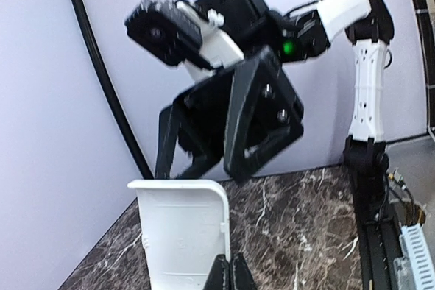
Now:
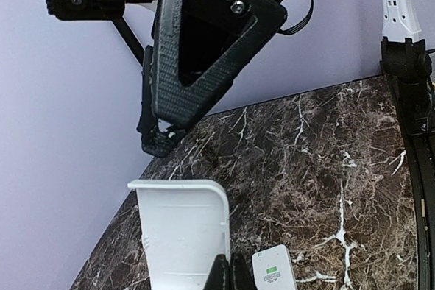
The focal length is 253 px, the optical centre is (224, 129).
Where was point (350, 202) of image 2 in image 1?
[304, 282]
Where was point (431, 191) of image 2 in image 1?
[379, 273]
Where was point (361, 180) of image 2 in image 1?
[315, 263]
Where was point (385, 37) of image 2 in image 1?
[350, 135]
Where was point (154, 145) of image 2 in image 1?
moved
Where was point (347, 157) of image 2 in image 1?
[304, 242]
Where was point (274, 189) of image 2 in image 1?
hidden
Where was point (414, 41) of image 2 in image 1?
[375, 141]
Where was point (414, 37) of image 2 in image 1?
[376, 138]
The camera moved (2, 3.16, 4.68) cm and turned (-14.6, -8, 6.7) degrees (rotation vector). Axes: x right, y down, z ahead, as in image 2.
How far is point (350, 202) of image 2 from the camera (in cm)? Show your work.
Same point in image 1: (304, 282)
Lens distortion: too large to triangulate
Depth by eye: about 34.7 cm
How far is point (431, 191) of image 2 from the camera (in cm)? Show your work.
Same point in image 1: (379, 273)
Lens distortion: too large to triangulate
Depth by eye: about 27.3 cm
